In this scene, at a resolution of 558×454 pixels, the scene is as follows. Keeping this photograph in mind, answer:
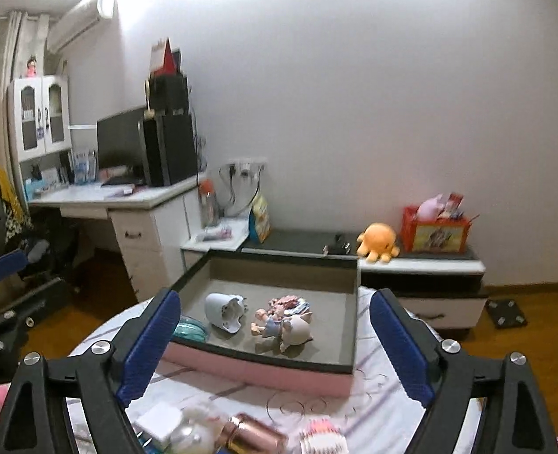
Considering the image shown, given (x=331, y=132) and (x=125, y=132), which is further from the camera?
(x=125, y=132)

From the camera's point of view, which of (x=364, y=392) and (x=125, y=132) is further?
(x=125, y=132)

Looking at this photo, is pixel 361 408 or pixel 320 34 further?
pixel 320 34

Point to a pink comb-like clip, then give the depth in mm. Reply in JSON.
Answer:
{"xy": [323, 441], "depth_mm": 188}

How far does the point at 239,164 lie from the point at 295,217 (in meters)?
0.42

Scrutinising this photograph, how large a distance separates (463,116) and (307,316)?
4.276ft

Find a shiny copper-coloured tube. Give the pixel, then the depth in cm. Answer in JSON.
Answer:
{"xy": [254, 438], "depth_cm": 18.6}

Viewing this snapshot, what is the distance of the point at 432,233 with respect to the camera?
110.8 cm

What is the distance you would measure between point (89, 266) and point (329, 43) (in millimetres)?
2467

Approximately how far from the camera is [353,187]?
134.5 cm

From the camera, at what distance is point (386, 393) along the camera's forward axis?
252 mm

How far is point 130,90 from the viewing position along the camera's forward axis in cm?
147.0

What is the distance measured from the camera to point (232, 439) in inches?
7.39

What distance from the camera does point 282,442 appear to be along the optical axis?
7.26 inches

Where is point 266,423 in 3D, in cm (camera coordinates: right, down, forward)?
(-1.2, 20.8, 23.3)

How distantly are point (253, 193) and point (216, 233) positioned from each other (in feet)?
1.02

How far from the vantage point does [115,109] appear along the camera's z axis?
1.56 metres

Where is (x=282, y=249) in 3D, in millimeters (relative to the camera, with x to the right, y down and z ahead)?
(19, 107, 1279)

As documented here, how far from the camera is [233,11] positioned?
1.13 meters
